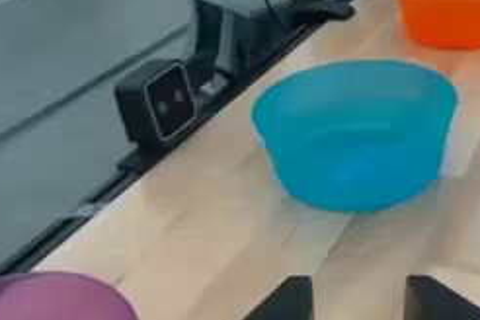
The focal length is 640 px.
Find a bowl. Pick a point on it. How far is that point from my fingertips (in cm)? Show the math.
Where the fingertips would meet: pixel (368, 299), depth ~ 10.9 cm
Bowl: pixel (354, 120), depth ~ 42.8 cm
Ahead = object depth - fingertip depth = 42.8 - 10.9 = 31.9 cm
Right of the fingertips ~ 2.1 cm
Down from the fingertips ~ -6.7 cm
Straight-line distance = sqrt(ahead**2 + right**2 + down**2) = sqrt(31.9**2 + 2.1**2 + (-6.7)**2) = 32.7 cm
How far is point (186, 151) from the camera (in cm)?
43.5
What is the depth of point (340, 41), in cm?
57.7
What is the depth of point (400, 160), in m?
0.346
